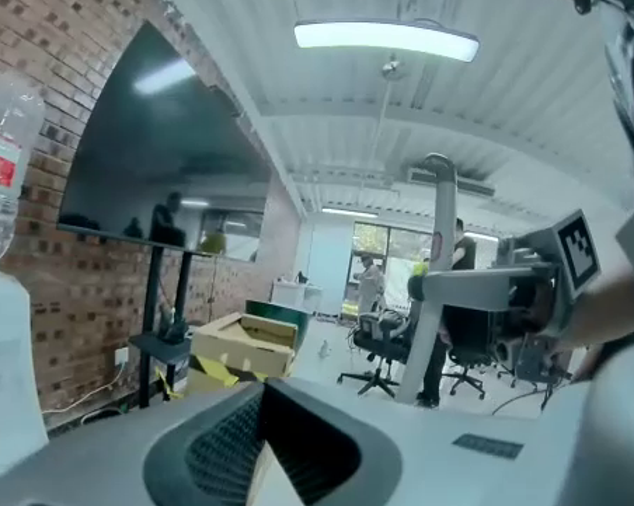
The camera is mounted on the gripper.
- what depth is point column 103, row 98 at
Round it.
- 32 centimetres
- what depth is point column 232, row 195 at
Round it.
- 111 centimetres
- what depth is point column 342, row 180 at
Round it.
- 387 centimetres
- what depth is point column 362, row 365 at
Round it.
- 265 centimetres
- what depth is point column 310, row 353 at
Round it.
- 275 centimetres
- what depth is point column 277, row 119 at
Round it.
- 241 centimetres
